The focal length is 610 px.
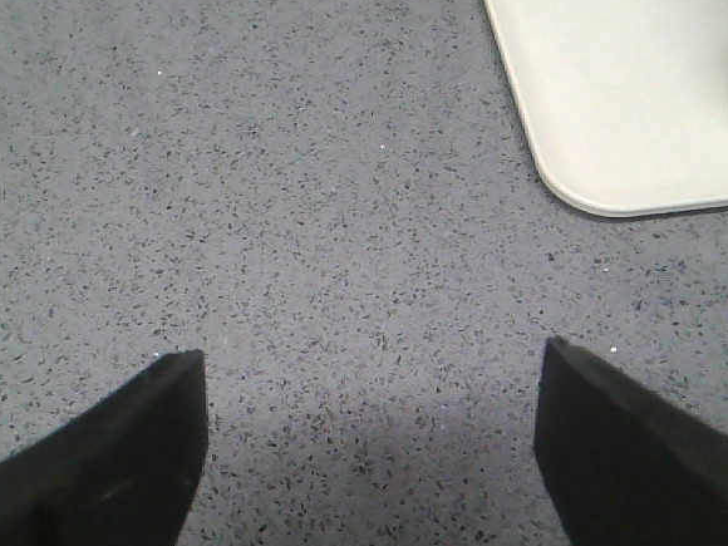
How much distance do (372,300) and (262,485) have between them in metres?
0.086

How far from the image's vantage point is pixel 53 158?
1.024ft

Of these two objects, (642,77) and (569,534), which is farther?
(642,77)

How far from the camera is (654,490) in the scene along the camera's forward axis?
0.259ft

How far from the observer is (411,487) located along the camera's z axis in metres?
0.231

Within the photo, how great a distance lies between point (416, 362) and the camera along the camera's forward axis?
25.5 centimetres

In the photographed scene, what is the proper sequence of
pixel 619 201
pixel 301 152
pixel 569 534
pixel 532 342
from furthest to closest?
pixel 301 152 > pixel 619 201 > pixel 532 342 > pixel 569 534

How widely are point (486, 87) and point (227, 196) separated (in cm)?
14.9

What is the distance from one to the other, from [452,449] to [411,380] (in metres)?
0.031

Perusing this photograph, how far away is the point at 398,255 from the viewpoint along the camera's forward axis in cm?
27.9

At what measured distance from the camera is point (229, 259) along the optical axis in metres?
0.281

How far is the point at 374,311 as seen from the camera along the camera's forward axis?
0.266 meters

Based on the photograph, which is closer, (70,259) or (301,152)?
(70,259)

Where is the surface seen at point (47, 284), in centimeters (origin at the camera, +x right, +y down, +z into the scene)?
(-14.1, 0.5, 27.8)

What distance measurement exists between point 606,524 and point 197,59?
32.5cm

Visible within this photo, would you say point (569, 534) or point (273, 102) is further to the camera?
point (273, 102)

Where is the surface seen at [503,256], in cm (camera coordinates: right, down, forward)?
(6.3, -0.7, 27.7)

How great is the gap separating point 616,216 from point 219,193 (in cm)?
18.7

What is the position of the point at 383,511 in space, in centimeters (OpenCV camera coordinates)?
(0.7, 8.6, 22.8)

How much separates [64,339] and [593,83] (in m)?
0.286

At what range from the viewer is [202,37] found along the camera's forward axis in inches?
13.89

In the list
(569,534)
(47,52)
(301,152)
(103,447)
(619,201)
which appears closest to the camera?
(103,447)

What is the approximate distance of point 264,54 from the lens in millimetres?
344
